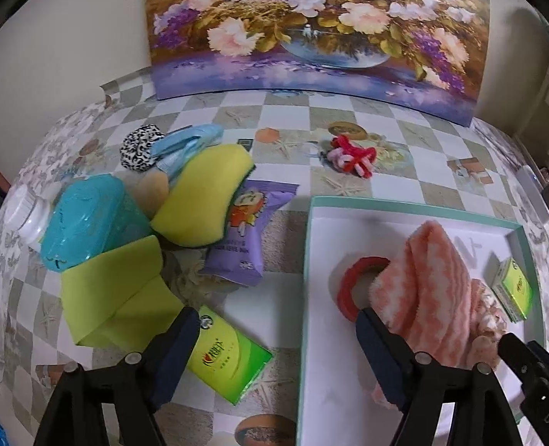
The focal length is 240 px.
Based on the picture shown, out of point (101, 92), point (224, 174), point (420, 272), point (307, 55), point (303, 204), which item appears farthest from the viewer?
point (101, 92)

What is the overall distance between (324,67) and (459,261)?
32.8cm

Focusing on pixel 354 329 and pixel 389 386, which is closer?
pixel 389 386

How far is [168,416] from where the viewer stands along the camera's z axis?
5.14 inches

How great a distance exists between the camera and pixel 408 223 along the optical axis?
0.207 meters

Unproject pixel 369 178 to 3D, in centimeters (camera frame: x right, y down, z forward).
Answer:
(10.4, -5.1, 24.3)

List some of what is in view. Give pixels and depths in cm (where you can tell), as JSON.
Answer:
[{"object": "green tissue pack", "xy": [514, 288]}, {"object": "red ring", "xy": [354, 276]}, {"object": "purple packet", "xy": [246, 234], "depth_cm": 17.3}, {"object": "red-pink pipe-cleaner toy", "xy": [350, 157], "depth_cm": 23.1}, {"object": "pink-and-white zigzag towel", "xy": [431, 276], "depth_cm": 12.8}, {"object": "teal wipes pack", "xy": [92, 222], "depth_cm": 12.6}]

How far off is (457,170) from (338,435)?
0.343 meters

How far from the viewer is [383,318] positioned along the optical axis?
13.4 centimetres

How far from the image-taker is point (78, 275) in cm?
10.7

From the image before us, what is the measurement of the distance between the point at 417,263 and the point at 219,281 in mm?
160

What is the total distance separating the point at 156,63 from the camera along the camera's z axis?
1.017 feet

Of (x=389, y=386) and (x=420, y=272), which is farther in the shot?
(x=420, y=272)

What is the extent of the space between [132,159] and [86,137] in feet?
0.885

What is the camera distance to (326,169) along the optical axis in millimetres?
250

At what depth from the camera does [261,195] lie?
0.187 m

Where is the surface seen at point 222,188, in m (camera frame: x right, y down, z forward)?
(-0.042, -0.028, 0.189)

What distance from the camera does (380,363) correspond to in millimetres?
74
